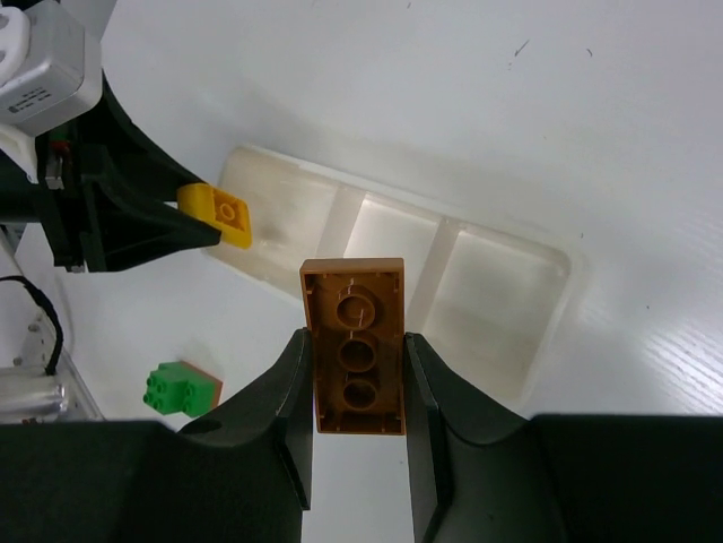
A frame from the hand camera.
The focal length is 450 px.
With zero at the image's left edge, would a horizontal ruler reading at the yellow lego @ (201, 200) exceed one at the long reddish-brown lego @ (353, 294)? No.
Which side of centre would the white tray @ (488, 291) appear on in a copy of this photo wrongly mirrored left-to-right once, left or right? Left.
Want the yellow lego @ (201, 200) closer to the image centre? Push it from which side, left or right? Left.
